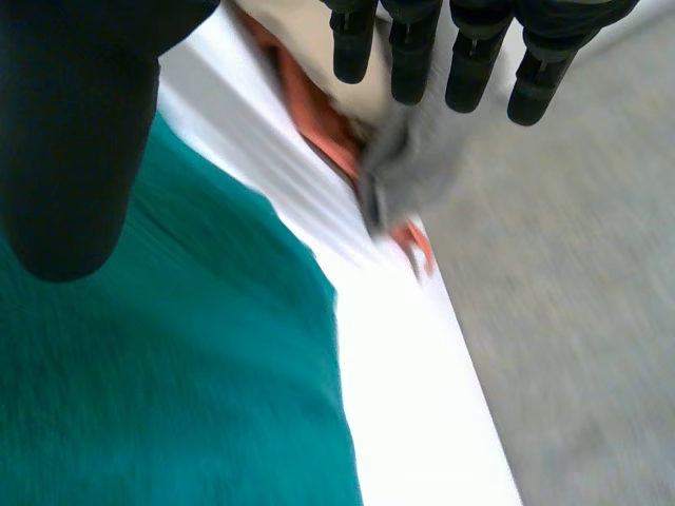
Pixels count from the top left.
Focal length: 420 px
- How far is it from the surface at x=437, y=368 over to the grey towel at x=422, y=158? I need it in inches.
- 9.1in.
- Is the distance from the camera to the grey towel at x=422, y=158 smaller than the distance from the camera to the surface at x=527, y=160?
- Yes.
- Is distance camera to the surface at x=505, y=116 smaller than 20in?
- No.
